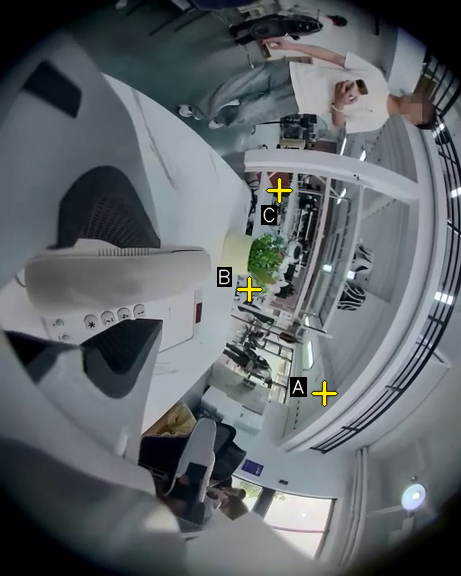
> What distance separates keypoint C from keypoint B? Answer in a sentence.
distance from keypoint C to keypoint B is roughly 1.80 m
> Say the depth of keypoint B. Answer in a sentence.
Keypoint B has a depth from the camera of 2.17 m.
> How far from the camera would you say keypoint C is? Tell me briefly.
Keypoint C sits 1.99 m from the camera.
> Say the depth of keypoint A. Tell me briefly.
The camera depth at keypoint A is 1.86 m.
